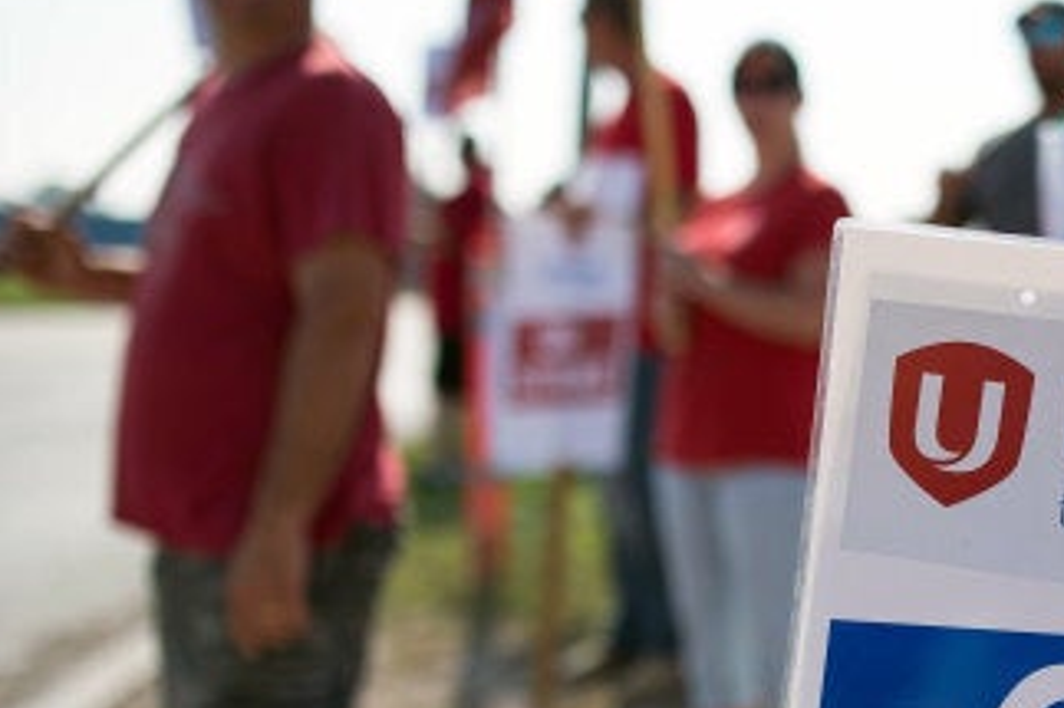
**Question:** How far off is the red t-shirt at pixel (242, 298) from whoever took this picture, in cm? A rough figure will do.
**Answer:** roughly 396 cm

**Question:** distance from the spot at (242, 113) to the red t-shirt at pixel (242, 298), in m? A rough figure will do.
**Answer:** roughly 0.26 m

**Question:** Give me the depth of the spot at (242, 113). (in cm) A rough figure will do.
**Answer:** roughly 393 cm

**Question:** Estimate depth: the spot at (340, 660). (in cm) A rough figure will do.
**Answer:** roughly 409 cm

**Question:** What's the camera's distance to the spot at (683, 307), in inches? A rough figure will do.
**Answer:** roughly 218 in

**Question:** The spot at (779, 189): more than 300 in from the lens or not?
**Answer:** no

